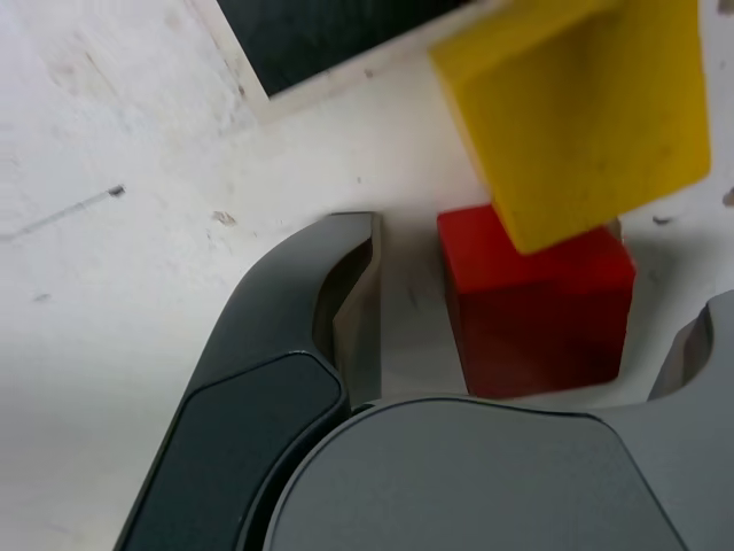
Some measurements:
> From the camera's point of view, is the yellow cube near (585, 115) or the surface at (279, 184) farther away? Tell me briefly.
The surface at (279, 184) is farther.
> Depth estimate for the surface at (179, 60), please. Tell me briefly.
4.1 inches from the camera.
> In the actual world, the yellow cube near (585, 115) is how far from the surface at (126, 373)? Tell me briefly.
approx 6.5 inches
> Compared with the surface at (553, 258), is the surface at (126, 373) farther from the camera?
yes
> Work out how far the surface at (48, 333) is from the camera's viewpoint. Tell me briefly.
It's about 6.0 inches away.
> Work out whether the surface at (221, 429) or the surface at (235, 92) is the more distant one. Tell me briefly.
The surface at (235, 92) is further away.
